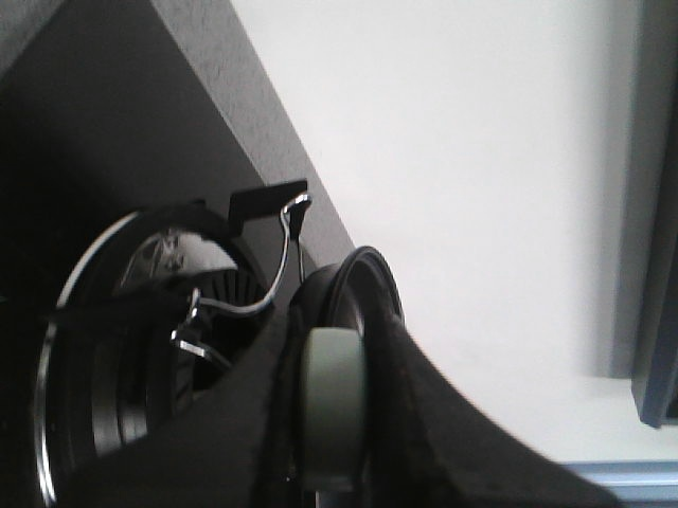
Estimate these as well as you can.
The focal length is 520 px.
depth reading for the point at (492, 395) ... 87.4 centimeters
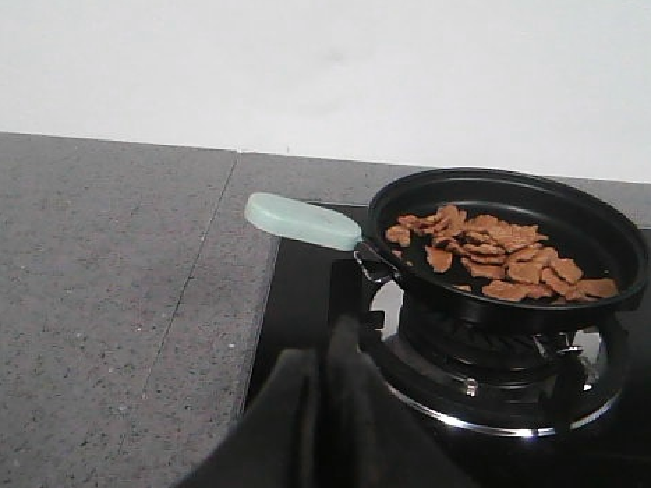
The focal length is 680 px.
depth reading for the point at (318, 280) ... 50.4 centimeters
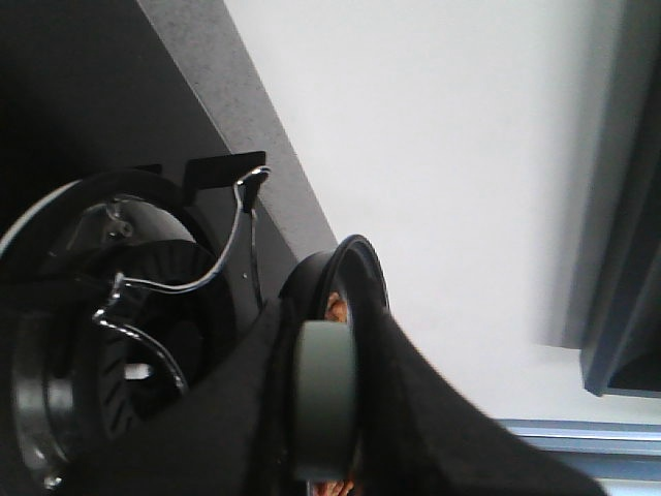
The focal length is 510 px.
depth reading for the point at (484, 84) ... 41.5 centimeters
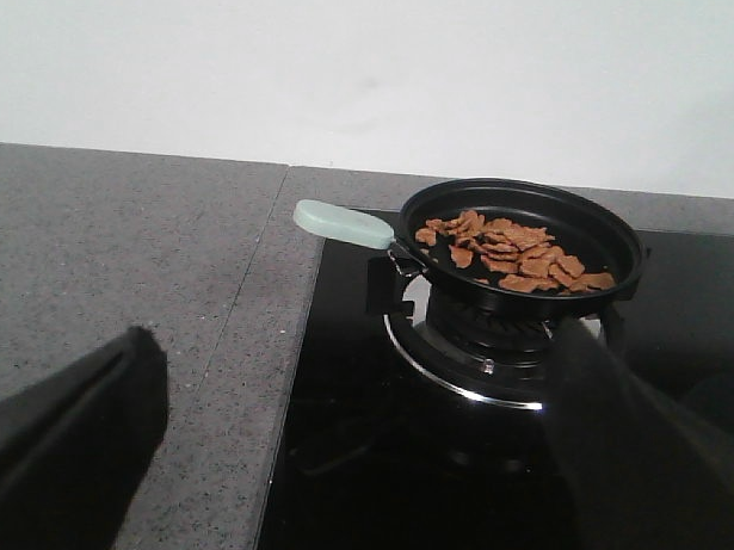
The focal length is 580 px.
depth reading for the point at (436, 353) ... 40.5 centimeters
